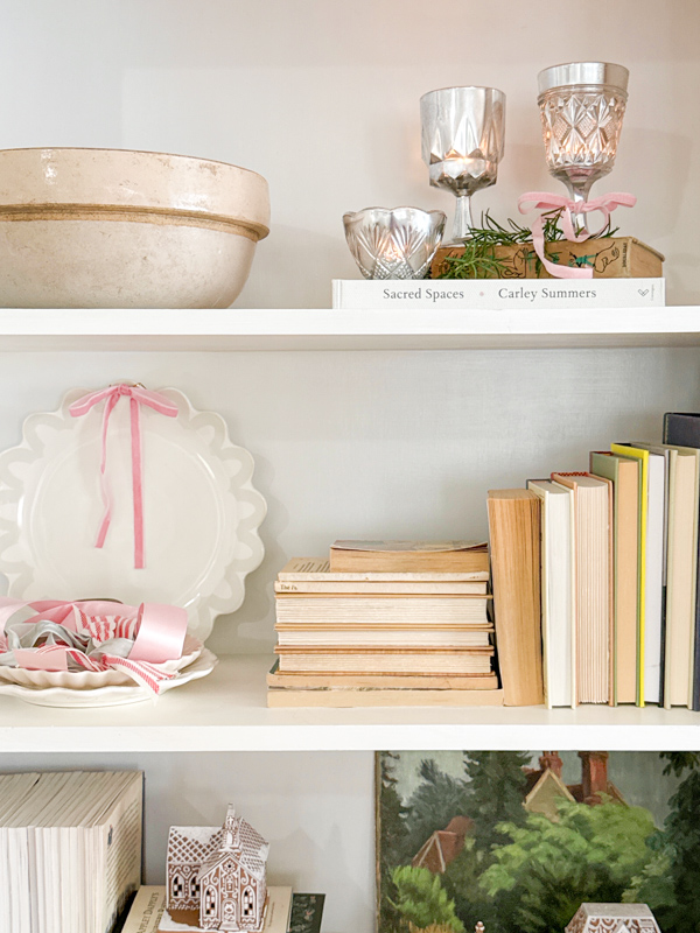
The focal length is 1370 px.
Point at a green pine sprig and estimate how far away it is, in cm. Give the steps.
Pixel: (502, 237)
Endpoints: (436, 276), (609, 221)
Size in pixels = sqrt((609 - 436)**2 + (276 - 221)**2) = 182 px
True size ~ 14.4 cm
Depth = focal length * true size / size in pixels = 1370 * 14.4 / 182 = 108.4 cm
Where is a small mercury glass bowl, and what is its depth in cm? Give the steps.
Pixel: (393, 240)
Endpoints: (348, 241), (441, 239)
Size in pixels = sqrt((441 - 348)**2 + (241 - 239)**2) = 93 px
True size ~ 7.3 cm
Depth = focal length * true size / size in pixels = 1370 * 7.3 / 93 = 107.5 cm
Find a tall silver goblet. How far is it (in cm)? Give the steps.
Pixel: (581, 123)
Endpoints: (576, 231), (586, 62)
Size in pixels = sqrt((586 - 576)**2 + (231 - 62)**2) = 169 px
True size ~ 14.0 cm
Depth = focal length * true size / size in pixels = 1370 * 14.0 / 169 = 113.5 cm
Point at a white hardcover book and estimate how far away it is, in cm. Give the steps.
Pixel: (496, 293)
Endpoints: (333, 295), (664, 293)
Size in pixels = sqrt((664 - 333)**2 + (295 - 293)**2) = 331 px
True size ~ 25.2 cm
Depth = focal length * true size / size in pixels = 1370 * 25.2 / 331 = 104.3 cm
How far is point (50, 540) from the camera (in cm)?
124.2
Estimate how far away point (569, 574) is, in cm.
106.1
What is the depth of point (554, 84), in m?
1.133
